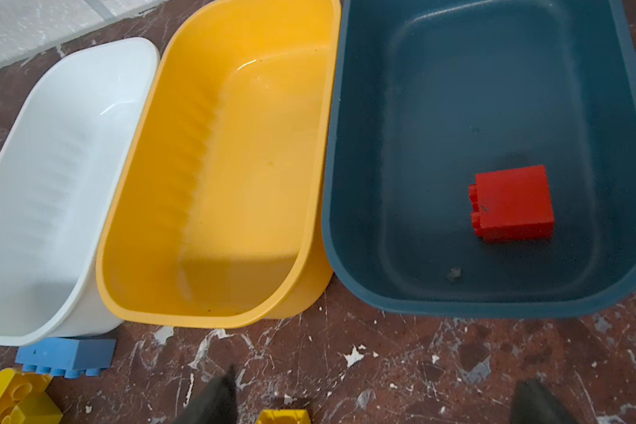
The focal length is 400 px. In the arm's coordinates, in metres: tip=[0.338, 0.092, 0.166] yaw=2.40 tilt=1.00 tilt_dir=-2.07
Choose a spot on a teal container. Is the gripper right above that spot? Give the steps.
Teal container: at (466, 68)
Where the gripper would land: (462, 394)
Gap right in the image ≈ 0.029 m
Gap up in the image ≈ 0.203 m
Image right, in the arm's axes = (cos(yaw), sin(yaw)) = (cos(2.40), sin(2.40)) = (-0.737, 0.675)
Image up, in the arm's axes = (-sin(yaw), cos(yaw)) = (-0.675, -0.737)
Move = gap right · image right + gap up · image up = 0.029 · (-0.737, 0.675) + 0.203 · (-0.675, -0.737) = (-0.158, -0.130) m
Goal = tip + move = (0.338, 0.092) + (-0.158, -0.130) = (0.180, -0.038) m
Length of the move = √((-0.158)² + (-0.130)²) = 0.205 m
Lined up (within 0.02 m)? 0.205 ≥ 0.02, so no
